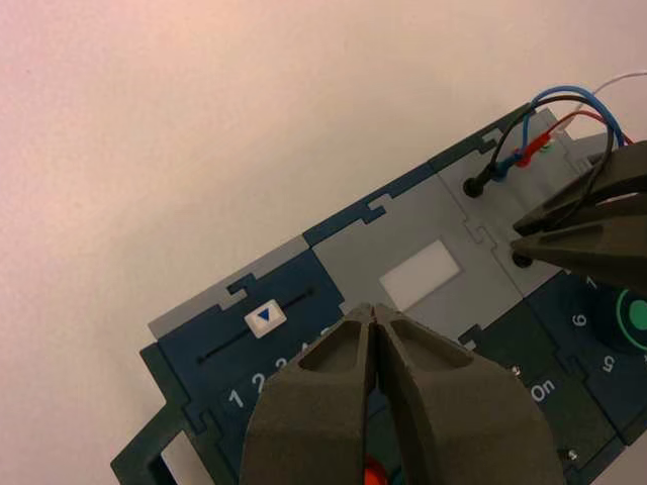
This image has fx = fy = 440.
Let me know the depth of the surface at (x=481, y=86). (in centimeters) approx. 41.6 centimeters
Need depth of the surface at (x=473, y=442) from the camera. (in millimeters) approx. 68 millimeters
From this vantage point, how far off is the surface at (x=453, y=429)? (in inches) approx. 2.8 inches
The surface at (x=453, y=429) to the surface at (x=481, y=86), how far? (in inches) approx. 16.2 inches
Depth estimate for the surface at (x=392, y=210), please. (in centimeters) approx. 27.6 centimeters
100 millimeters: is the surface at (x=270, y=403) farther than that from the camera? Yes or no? no
